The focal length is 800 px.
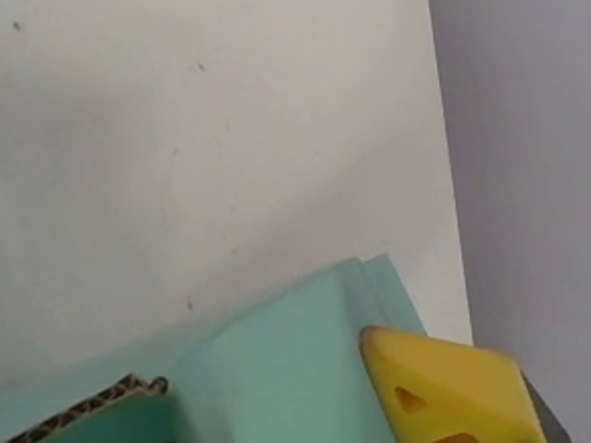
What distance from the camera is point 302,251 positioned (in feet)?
1.308

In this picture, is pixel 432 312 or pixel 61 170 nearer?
pixel 61 170

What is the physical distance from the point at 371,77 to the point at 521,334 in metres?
0.340

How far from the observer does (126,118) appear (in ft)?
0.897

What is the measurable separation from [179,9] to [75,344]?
0.455 feet

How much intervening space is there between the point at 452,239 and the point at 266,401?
541 millimetres

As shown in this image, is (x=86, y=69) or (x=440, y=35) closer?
(x=86, y=69)

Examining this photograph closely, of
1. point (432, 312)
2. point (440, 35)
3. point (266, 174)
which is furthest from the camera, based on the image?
point (440, 35)

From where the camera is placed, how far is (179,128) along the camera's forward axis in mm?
304

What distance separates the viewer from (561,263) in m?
0.700

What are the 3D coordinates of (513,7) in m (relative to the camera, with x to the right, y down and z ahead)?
(0.169, -0.169, 0.644)

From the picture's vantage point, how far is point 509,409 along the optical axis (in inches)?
5.89

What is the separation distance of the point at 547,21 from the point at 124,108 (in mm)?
459

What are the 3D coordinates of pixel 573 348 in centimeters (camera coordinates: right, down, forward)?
(23.8, 11.0, 72.0)

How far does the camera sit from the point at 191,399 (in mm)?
97

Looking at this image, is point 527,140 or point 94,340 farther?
point 527,140

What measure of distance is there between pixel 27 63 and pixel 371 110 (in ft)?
0.962

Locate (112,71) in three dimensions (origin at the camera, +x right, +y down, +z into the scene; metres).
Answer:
(-0.063, -0.052, 0.267)

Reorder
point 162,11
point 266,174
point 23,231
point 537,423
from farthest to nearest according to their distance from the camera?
point 266,174
point 162,11
point 23,231
point 537,423

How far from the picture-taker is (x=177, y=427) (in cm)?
9.2

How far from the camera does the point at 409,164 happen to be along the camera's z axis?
21.87 inches

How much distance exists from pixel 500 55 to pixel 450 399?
21.80 inches

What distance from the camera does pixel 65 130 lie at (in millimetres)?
245
